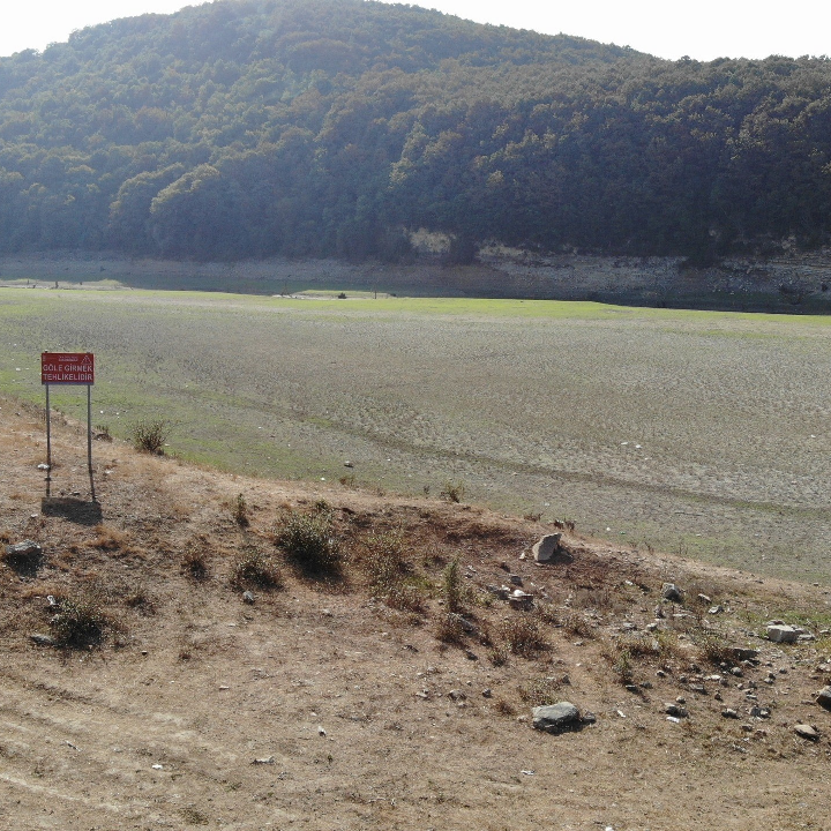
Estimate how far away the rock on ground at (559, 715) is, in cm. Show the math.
Edges: (531, 722), (580, 713)
Physical size ~ 37.4 cm
Apparent size = sqrt((580 - 531)**2 + (722 - 713)**2) = 50 px
Focal length ~ 880 px
Distance from the camera = focal length * physical size / apparent size = 880 * 37.4 / 50 = 658.2 cm
